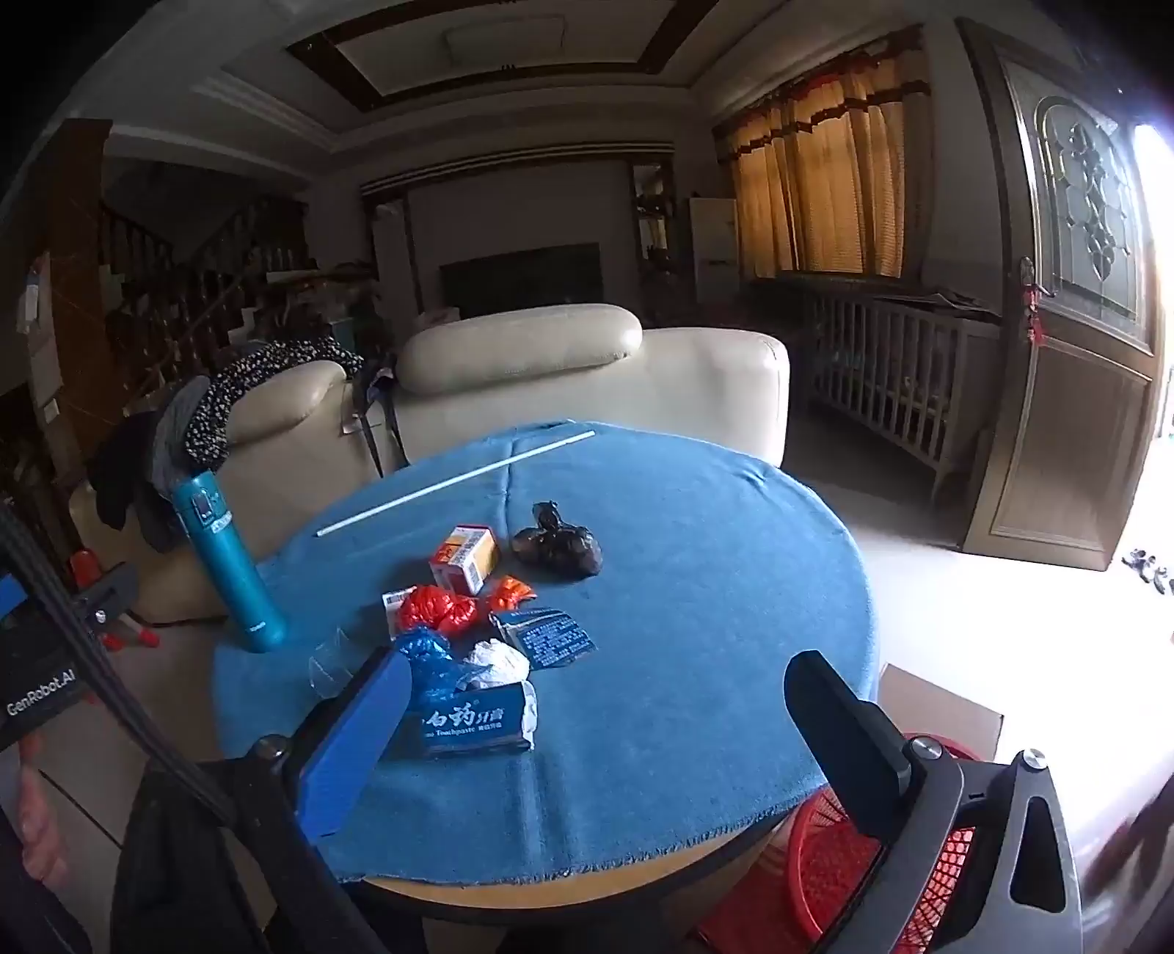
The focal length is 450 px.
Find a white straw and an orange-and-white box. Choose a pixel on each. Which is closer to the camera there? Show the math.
White straw: at (585, 435), depth: about 89.7 cm
Orange-and-white box: at (462, 561), depth: about 48.2 cm
Comparison: 48.2 < 89.7
Closer: orange-and-white box
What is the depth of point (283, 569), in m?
0.577
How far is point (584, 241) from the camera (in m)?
4.104
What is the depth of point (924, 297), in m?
1.323
